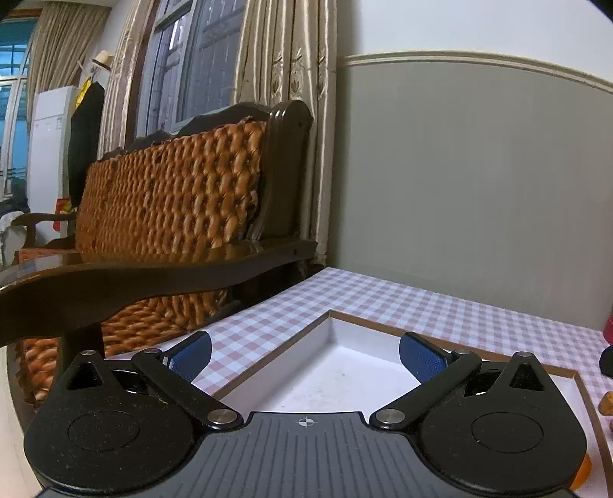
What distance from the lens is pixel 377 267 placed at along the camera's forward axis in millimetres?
662

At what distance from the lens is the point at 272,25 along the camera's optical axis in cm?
59.4

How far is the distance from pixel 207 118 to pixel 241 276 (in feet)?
1.872

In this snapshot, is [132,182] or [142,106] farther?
[142,106]

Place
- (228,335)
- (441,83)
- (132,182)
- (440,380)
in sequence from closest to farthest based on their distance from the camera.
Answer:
(440,380) → (228,335) → (441,83) → (132,182)

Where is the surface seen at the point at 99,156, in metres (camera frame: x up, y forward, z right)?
(0.701, 1.413, -1.343)

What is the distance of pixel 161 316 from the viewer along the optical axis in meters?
0.693

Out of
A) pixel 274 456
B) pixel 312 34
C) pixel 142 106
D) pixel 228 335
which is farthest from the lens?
pixel 142 106

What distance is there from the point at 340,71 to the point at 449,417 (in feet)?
2.542

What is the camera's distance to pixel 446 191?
541 mm

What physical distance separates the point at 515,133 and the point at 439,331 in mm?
438

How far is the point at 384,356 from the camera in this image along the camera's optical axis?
313mm

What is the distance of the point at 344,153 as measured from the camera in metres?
0.659

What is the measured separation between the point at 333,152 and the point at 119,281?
1.760 ft

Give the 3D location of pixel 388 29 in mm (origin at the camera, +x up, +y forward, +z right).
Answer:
(610, 535, 216)

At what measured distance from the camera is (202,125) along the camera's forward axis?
746mm

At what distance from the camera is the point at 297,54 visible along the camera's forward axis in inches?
23.52

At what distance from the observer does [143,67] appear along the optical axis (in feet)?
4.360

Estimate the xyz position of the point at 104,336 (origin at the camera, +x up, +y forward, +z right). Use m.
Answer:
(-0.163, 0.512, -0.451)

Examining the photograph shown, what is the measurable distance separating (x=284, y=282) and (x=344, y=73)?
547 mm

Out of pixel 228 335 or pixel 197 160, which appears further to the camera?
pixel 197 160

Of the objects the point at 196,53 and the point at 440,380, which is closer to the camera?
the point at 440,380

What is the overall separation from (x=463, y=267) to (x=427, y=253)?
87mm
